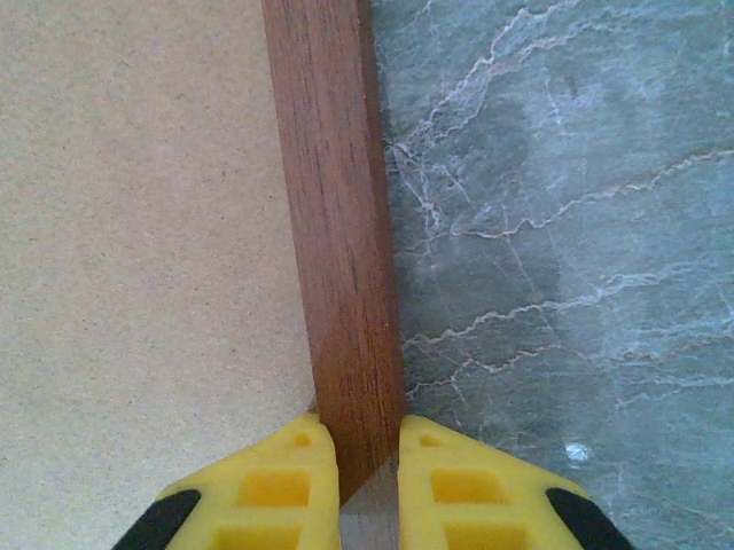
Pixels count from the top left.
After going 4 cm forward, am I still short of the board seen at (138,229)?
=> no
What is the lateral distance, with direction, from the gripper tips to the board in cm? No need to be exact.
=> left: 5 cm
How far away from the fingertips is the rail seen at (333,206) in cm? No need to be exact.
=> 5 cm
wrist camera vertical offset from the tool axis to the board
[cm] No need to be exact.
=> up: 4 cm
